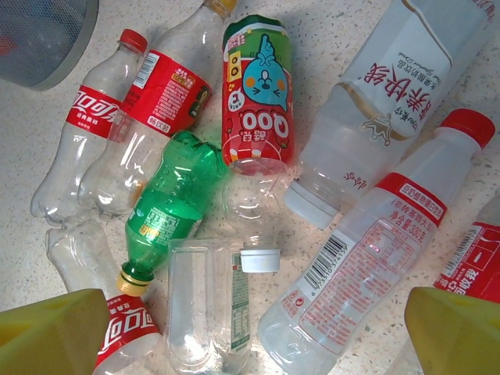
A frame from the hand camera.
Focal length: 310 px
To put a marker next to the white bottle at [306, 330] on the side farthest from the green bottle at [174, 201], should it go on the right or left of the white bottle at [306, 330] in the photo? Right
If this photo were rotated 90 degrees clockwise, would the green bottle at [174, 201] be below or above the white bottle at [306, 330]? Above
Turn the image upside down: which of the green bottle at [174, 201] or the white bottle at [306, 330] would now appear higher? The white bottle
